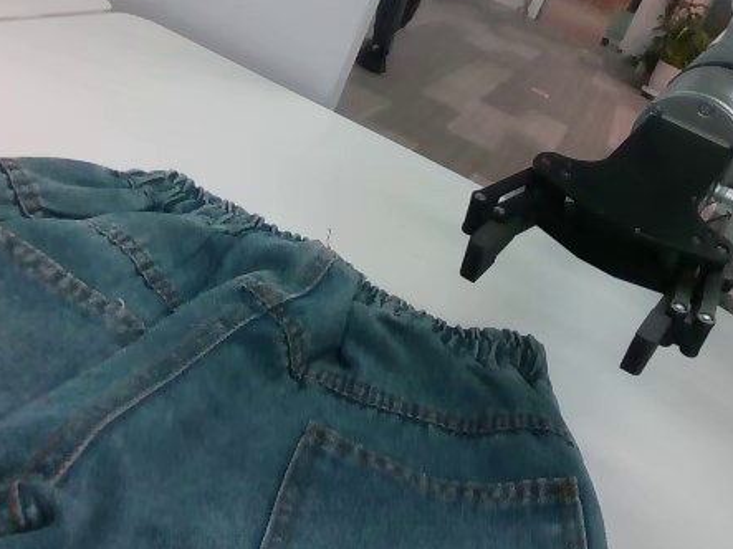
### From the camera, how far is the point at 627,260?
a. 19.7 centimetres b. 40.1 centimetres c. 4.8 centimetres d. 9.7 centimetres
b.

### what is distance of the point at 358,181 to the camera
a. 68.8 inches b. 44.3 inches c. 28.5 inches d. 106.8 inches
c.

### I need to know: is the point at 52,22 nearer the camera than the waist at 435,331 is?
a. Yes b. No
b.

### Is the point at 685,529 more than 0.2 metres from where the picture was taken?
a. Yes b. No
a.

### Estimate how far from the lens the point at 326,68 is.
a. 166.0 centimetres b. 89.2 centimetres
b.

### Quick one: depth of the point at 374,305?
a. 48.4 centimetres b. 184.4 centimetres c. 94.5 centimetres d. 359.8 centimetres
a.

